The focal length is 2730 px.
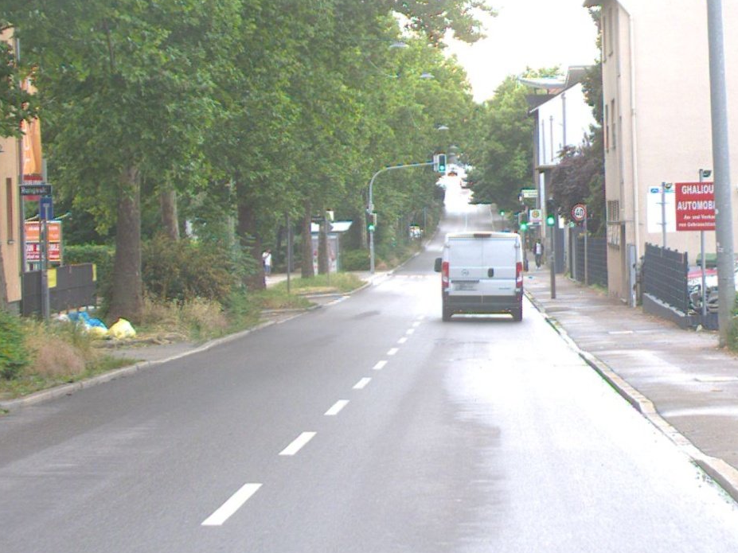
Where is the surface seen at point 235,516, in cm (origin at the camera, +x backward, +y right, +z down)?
(-1644, -80, 143)

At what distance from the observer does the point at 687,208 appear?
70285 mm

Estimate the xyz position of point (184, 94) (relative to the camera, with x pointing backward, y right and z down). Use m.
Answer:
(-47.87, -3.22, -3.16)

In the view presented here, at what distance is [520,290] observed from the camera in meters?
67.3

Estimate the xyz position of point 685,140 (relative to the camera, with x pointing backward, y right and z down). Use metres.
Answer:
(-77.44, 9.02, -3.86)

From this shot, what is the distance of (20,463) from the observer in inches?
840

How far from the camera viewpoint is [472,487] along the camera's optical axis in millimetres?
18628

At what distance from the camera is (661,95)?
77.4m

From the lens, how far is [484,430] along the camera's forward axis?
2500 centimetres

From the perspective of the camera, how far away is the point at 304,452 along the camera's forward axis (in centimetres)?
2200

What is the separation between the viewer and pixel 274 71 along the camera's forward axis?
56.6m

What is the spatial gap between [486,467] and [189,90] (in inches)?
1108

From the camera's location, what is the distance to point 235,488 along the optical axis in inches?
728
